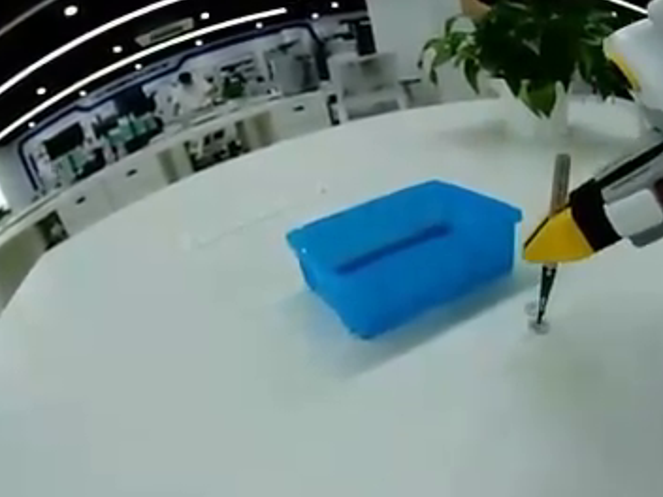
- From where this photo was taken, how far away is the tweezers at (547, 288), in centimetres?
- 23.3 centimetres
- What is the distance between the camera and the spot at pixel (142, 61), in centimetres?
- 470.7 centimetres
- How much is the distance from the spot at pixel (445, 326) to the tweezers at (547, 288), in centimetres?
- 7.8 centimetres
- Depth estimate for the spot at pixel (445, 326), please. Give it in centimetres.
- 27.2 centimetres
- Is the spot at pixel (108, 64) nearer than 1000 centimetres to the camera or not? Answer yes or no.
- yes
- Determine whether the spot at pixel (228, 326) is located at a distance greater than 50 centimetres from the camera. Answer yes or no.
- no
